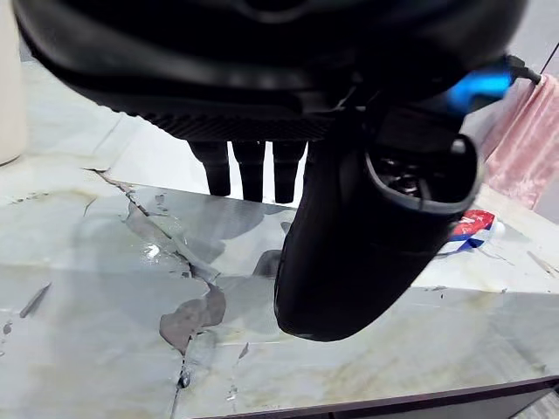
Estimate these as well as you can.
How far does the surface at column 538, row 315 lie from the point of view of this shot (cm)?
Approximately 21.3 cm.
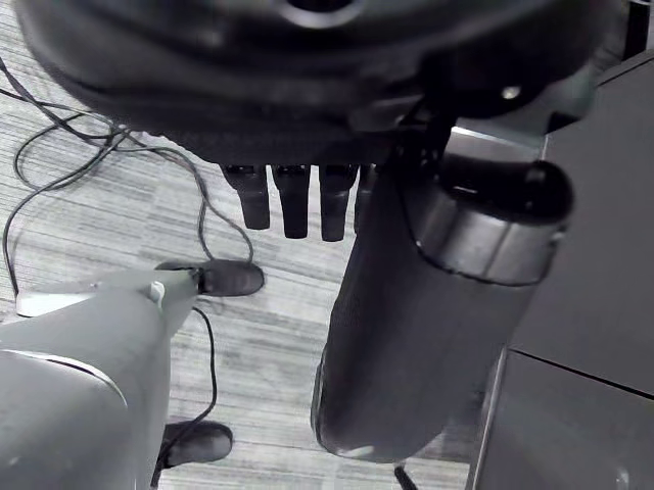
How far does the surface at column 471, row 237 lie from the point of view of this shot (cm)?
Approximately 4.8 cm.
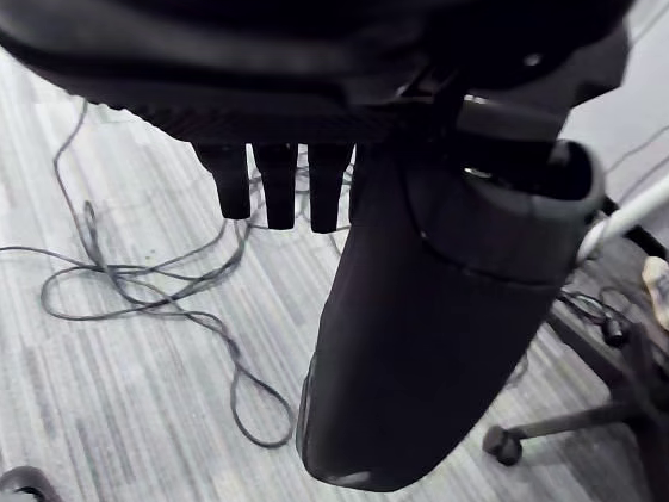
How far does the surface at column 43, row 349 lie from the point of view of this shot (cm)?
Approximately 55.3 cm.
